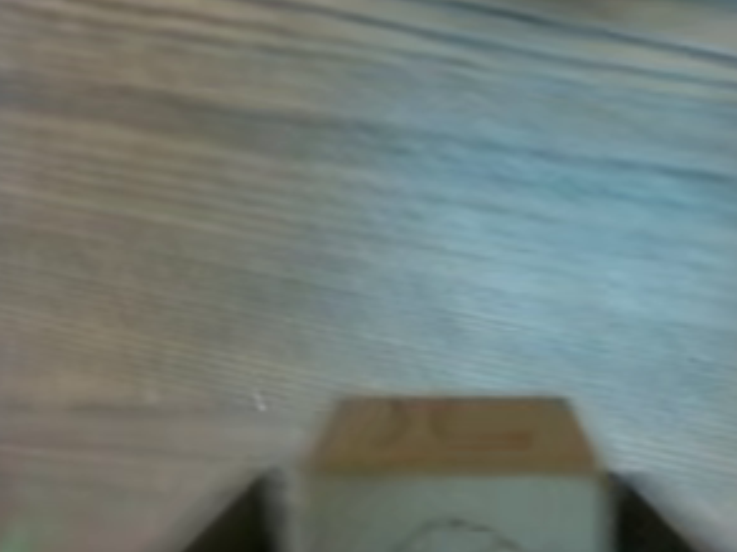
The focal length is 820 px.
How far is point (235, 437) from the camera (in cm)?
22.8
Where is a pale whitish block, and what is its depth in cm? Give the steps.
Pixel: (450, 538)
Opposite edges: (294, 535), (612, 535)
Apparent size = 612 - 294 = 318 px
Real size ≈ 3.1 cm
Distance from the camera = focal length * real size / apparent size = 820 * 3.1 / 318 = 8.0 cm
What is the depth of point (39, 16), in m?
0.163
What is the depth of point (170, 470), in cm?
24.6
